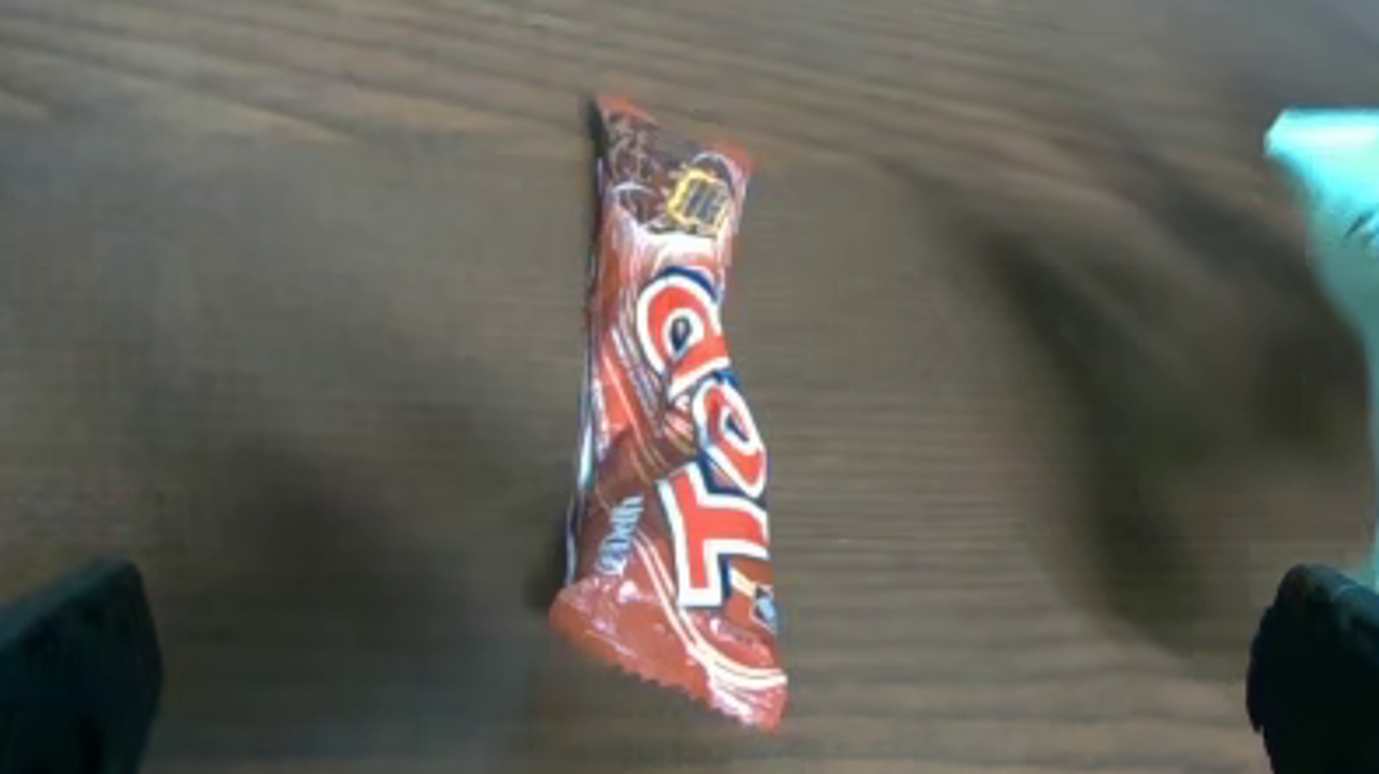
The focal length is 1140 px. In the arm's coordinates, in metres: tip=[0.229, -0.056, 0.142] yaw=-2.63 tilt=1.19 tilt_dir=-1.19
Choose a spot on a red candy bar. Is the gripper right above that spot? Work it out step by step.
Red candy bar: pixel (680, 418)
Spot straight below the gripper: below the picture
Error right in the picture ~ 0.038 m
Error up in the picture ~ 0.100 m
Picture right, in the arm's axes = (cos(yaw), sin(yaw)) = (cos(-2.63), sin(-2.63)) = (-0.872, -0.490)
Picture up, in the arm's axes = (-sin(yaw), cos(yaw)) = (0.490, -0.872)
Move = error right * picture right + error up * picture up = 0.038 * (-0.872, -0.490) + 0.100 * (0.490, -0.872) = (0.016, -0.106) m
New position = tip + move = (0.229, -0.056) + (0.016, -0.106) = (0.245, -0.162) m
Distance to move = sqrt(0.016**2 + (-0.106)**2) = 0.107 m
Lined up (within 0.02 m)? 0.107 >= 0.02, so no
